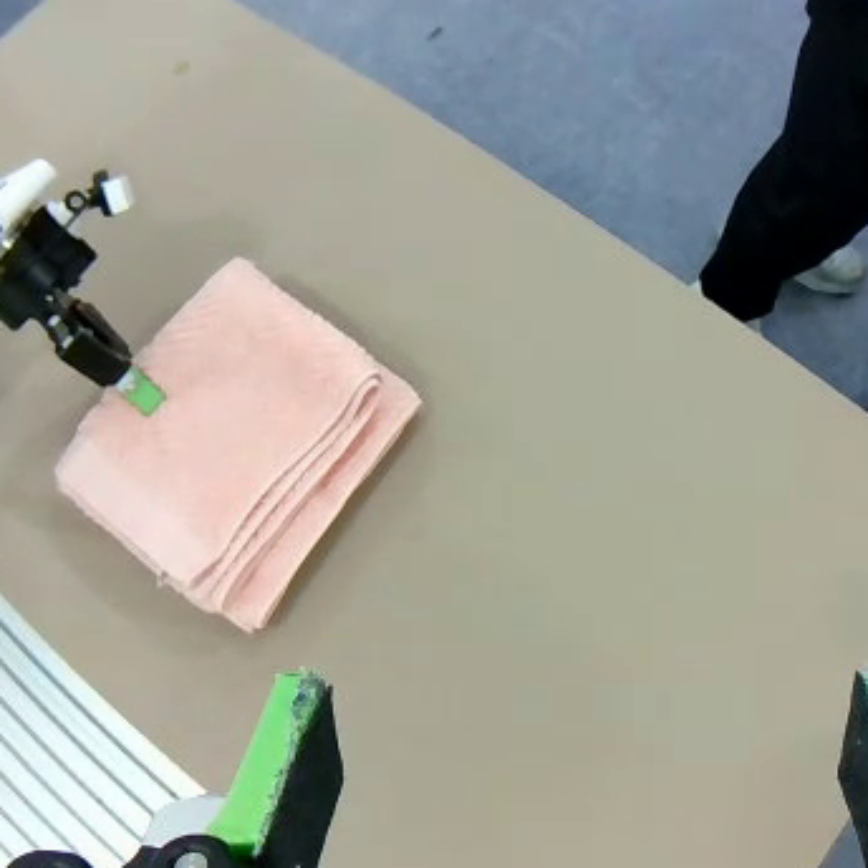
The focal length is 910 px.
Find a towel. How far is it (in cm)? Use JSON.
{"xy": [225, 485], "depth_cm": 67.9}
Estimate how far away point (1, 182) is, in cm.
57.2
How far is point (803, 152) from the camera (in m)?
1.10
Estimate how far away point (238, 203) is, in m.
0.81
